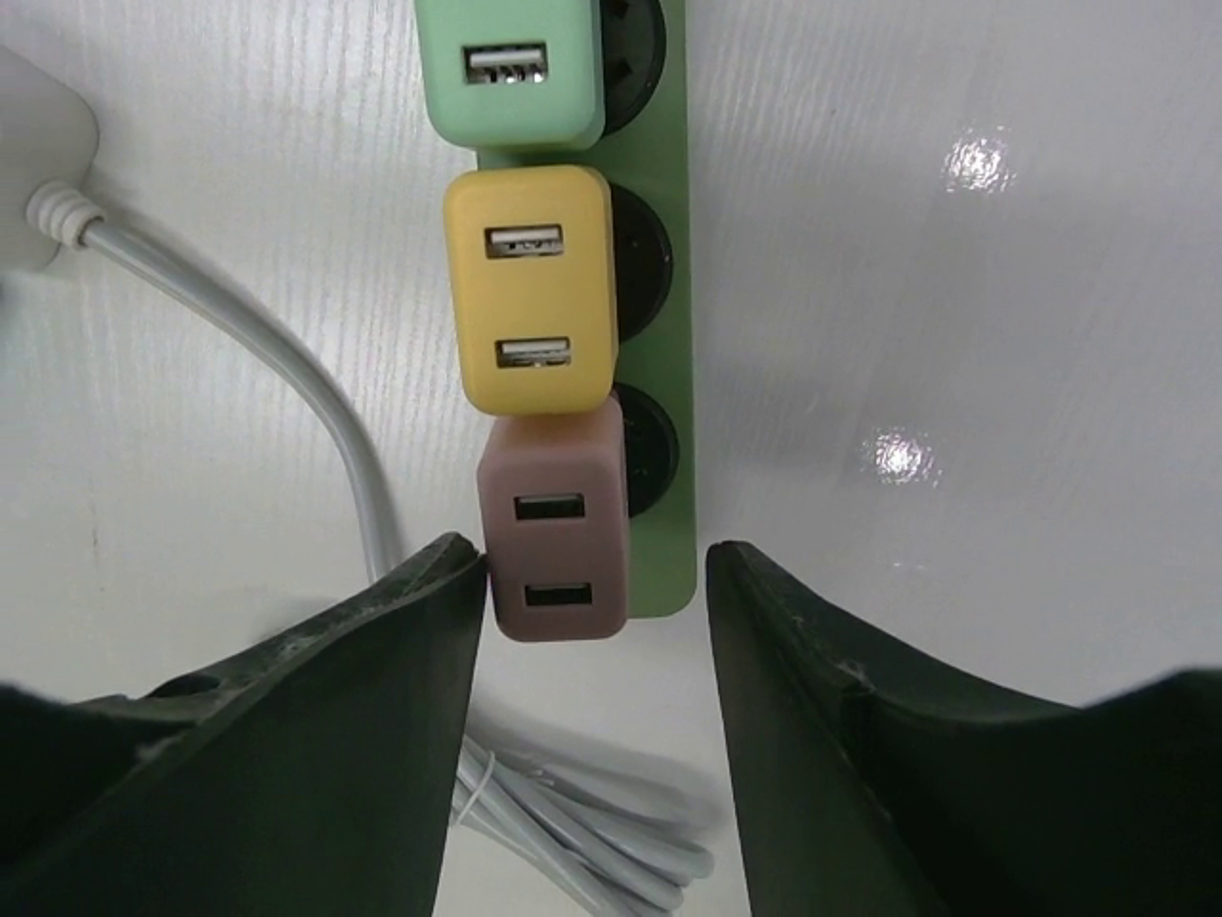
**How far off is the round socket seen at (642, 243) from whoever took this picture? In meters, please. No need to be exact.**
roughly 0.16 m

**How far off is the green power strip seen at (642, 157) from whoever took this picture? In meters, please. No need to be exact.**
roughly 0.16 m

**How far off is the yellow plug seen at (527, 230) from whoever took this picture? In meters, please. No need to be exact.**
roughly 0.12 m

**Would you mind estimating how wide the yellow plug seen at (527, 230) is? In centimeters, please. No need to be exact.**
roughly 3 cm

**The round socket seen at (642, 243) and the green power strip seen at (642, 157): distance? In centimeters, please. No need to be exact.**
roughly 2 cm

